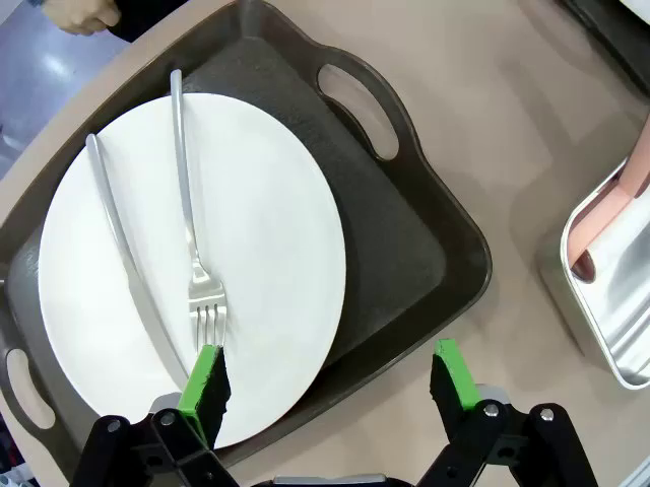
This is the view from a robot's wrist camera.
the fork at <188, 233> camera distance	9.5 in
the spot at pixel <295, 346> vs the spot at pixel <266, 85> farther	The spot at pixel <266, 85>
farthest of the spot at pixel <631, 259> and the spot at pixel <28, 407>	The spot at pixel <28, 407>
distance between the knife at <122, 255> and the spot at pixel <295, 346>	5.8 in
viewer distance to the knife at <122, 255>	9.8 in
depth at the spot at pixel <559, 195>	9.1 in
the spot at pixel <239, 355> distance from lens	9.3 in
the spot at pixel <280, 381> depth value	8.7 in
